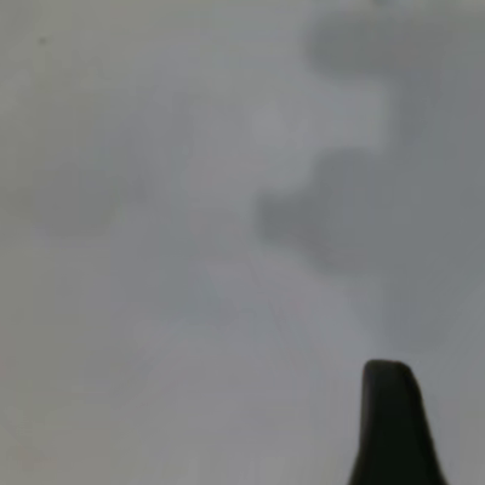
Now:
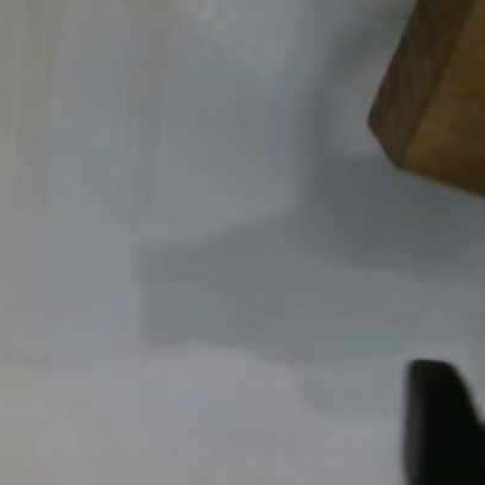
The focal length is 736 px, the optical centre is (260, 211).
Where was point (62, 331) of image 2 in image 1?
[207, 19]
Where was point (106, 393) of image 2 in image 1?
[229, 52]
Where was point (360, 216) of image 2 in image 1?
out of view
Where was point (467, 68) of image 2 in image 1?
out of view
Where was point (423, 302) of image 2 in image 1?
out of view
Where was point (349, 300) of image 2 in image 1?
out of view
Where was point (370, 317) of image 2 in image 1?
out of view
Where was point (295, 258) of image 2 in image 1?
out of view
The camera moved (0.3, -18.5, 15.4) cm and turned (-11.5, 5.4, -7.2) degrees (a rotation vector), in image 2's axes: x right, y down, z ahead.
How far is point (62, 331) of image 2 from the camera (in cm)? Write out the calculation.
In image 1: (207, 19)
Lens distortion: small
Without the rotation = (207, 19) rotated by (11.5, -5.4, 7.2) degrees = (166, -163)
Shift in y = -163 - 331 = -494 px
Pixels from centre = -163 - 211 = -374 px
Depth = (focal length * move down - pixels from centre * move ahead) / shift = (736 * (-18.5) - (-374) * 15.4) / (-494) = (-13616 - (-5759.6)) / (-494) = -7856.4 / (-494) = 15.9 cm
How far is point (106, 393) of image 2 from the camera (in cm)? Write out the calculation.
In image 1: (229, 52)
Lens distortion: small
Without the rotation = (229, 52) rotated by (11.5, -5.4, 7.2) degrees = (186, -121)
Shift in y = -121 - 393 = -514 px
Pixels from centre = -121 - 211 = -332 px
Depth = (focal length * move down - pixels from centre * move ahead) / shift = (736 * (-18.5) - (-332) * 15.4) / (-514) = (-13616 - (-5112.8)) / (-514) = -8503.2 / (-514) = 16.5 cm
